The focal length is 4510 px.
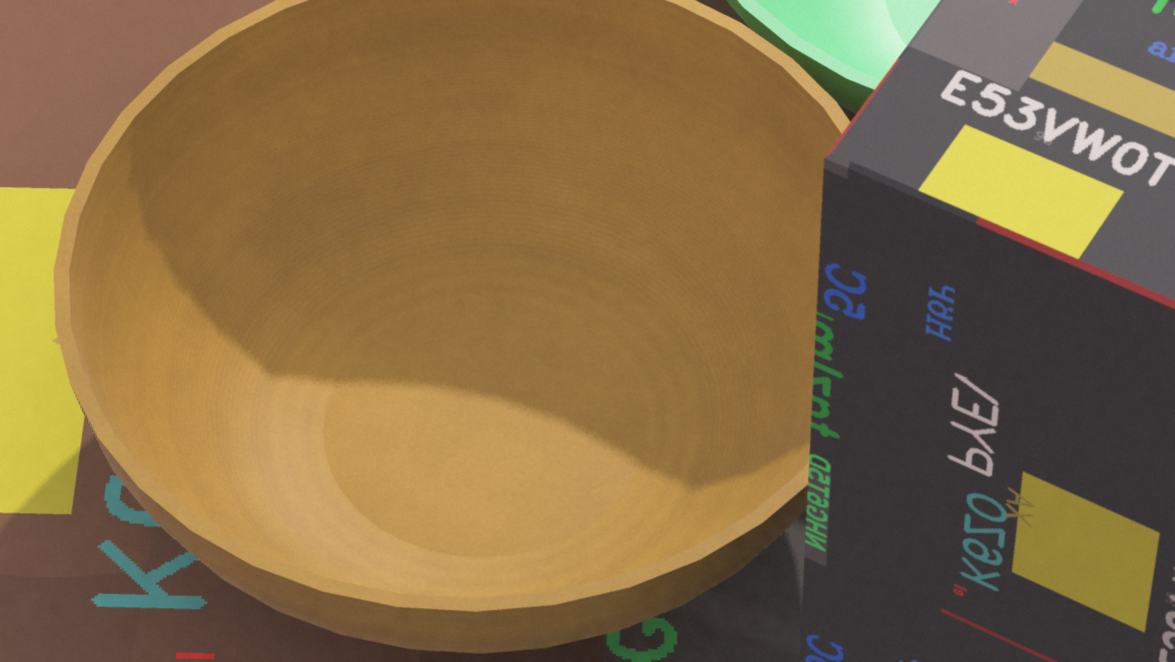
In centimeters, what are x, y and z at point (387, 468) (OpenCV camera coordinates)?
(-4.0, 2.7, 90.3)

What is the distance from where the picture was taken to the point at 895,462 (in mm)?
717

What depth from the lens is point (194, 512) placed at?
0.873m

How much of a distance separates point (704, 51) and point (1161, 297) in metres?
0.274

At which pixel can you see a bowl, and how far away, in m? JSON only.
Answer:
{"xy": [458, 309], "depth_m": 0.928}

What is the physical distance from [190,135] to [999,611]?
9.76 inches

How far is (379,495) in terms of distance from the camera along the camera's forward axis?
898 mm

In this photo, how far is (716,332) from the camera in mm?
917

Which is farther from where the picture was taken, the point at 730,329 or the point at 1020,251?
the point at 730,329

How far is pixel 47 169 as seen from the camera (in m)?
0.959

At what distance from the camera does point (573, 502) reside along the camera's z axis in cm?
89.7

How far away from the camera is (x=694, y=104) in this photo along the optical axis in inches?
36.32

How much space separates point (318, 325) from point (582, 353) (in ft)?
0.179

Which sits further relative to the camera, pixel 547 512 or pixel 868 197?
pixel 547 512

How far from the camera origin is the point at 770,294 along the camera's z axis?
911mm

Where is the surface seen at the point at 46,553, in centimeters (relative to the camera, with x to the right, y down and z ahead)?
(-10.7, 4.4, 89.5)

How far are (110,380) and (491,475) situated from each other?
0.261 ft
